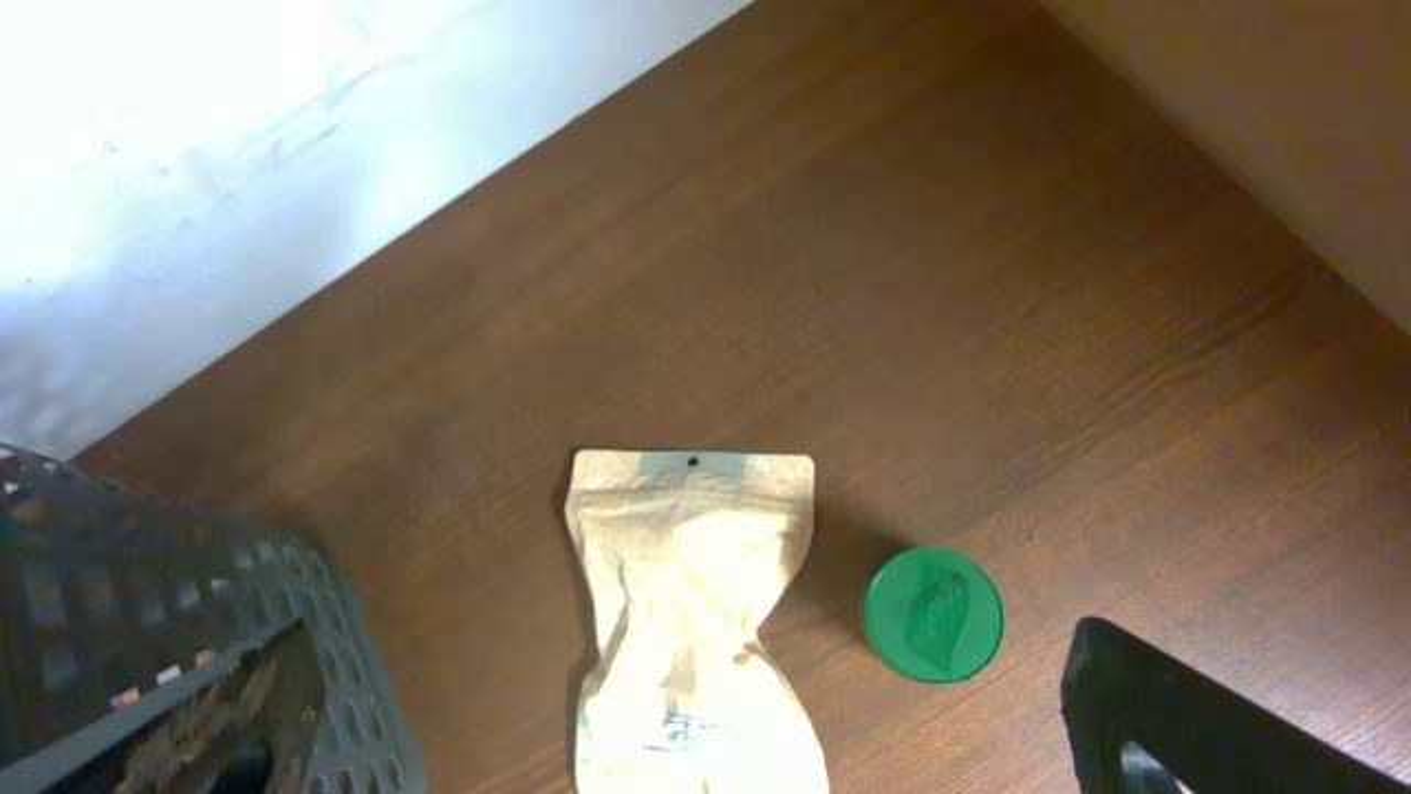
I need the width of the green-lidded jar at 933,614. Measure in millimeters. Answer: 65 mm
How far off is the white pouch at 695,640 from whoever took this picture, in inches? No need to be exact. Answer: 16 in
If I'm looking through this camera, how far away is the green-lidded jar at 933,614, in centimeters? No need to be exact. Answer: 35 cm
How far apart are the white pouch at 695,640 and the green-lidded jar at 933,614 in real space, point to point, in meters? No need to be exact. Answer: 0.13 m
